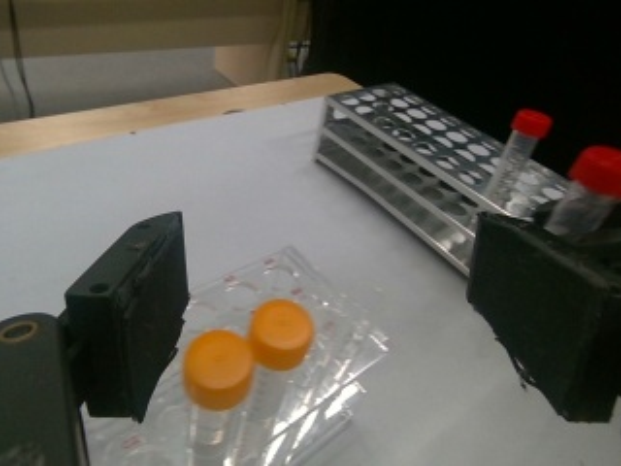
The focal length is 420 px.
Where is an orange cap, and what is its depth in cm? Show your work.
Location: (218, 364)
Endpoints: (218, 331), (218, 410)
Span in the image = 410 − 331 = 79 px
Real span ≈ 2.2 cm
Depth = focal length × real span ÷ span in the image = 420 × 2.2 ÷ 79 = 11.7 cm
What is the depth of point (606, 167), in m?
0.15
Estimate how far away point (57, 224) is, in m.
0.32
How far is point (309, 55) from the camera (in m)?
1.56
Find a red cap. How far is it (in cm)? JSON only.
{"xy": [610, 169], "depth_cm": 15.0}
